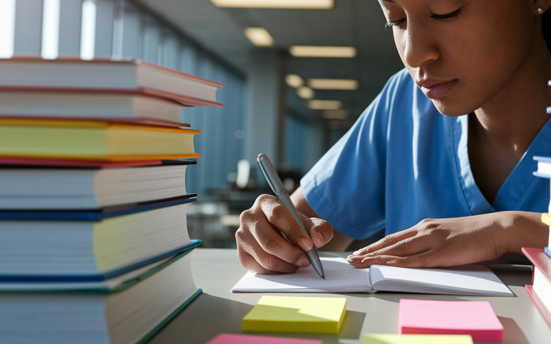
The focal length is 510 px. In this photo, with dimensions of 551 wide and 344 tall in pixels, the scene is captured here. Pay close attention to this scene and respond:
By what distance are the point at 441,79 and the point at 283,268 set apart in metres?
0.43

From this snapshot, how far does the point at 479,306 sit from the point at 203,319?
0.29 metres

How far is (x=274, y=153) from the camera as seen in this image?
9.04 m

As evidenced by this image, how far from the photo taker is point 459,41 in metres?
0.82

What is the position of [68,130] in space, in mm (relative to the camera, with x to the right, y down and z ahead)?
(-171, -34, 434)

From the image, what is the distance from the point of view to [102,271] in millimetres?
425

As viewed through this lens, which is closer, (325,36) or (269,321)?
(269,321)

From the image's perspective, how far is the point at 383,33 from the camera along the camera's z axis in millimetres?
6857

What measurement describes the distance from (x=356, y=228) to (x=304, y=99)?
44.8 feet

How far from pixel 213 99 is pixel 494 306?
40 centimetres

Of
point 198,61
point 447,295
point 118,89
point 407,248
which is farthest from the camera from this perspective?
point 198,61

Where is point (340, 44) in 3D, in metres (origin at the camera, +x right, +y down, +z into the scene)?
(1.02, -1.99, 7.76)

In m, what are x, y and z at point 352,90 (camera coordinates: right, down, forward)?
(1.90, -2.01, 12.26)

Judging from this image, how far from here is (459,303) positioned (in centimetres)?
54

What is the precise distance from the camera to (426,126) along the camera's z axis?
3.92 ft

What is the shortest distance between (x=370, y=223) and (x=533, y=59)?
1.78 ft

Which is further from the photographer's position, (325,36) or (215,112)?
(215,112)

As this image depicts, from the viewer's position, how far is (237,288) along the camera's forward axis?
0.65 metres

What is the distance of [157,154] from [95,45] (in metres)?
5.48

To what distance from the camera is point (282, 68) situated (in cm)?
905

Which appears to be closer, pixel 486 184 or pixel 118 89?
pixel 118 89

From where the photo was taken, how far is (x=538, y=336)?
454 millimetres

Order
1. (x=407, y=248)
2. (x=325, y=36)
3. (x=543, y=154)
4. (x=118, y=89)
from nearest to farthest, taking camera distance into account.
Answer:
(x=118, y=89)
(x=407, y=248)
(x=543, y=154)
(x=325, y=36)
